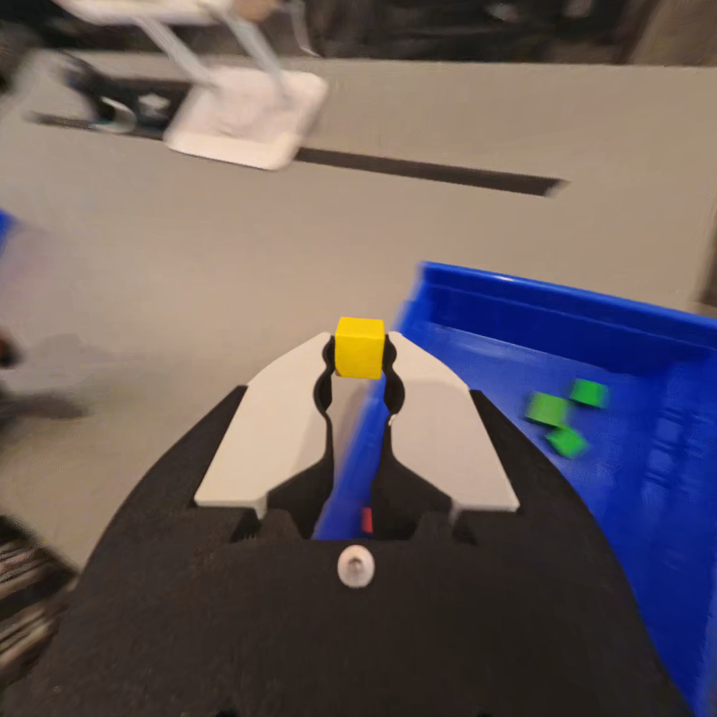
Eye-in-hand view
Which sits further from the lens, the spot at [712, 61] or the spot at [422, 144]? spot at [712, 61]
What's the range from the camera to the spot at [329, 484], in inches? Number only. 3.1
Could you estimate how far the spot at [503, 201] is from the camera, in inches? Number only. 13.3
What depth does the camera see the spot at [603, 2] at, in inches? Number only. 44.6
